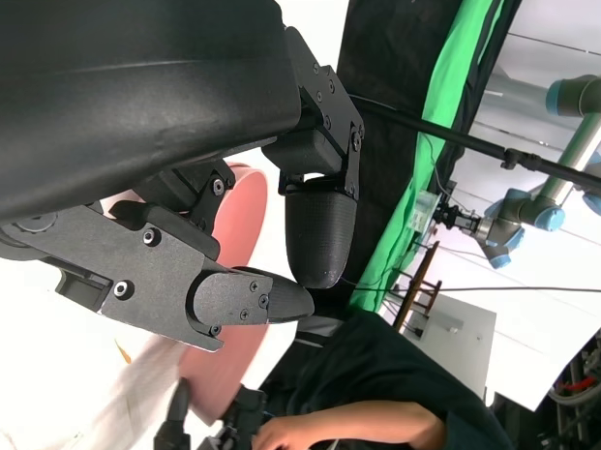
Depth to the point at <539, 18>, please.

approx. 151.2 cm

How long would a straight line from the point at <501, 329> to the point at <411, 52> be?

approx. 189.5 cm

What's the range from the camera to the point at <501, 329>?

approx. 210.5 cm

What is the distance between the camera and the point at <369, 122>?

approx. 82.0 cm

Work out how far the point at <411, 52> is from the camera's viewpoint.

approx. 71.6 cm

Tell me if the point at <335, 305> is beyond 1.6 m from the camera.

no

